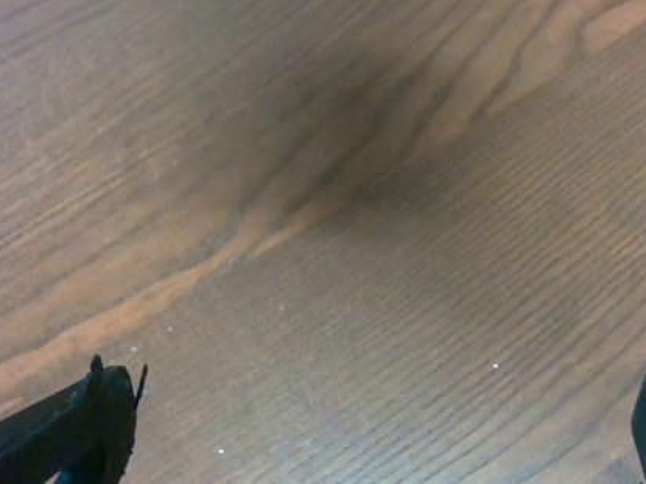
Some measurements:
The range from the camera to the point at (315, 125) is 28.9 cm.
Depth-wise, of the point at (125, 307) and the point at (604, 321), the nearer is the point at (604, 321).
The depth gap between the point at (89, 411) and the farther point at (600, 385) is 15.0 cm.
